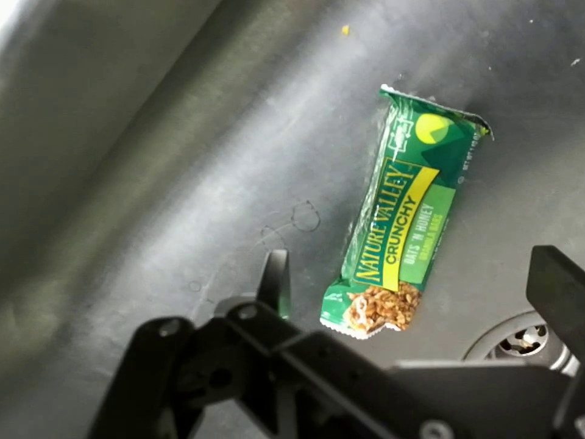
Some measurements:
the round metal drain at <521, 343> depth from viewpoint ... 24.8 centimeters
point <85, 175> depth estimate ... 21.0 centimeters
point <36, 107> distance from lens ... 14.2 centimeters
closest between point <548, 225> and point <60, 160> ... point <60, 160>
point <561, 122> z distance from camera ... 20.1 centimeters
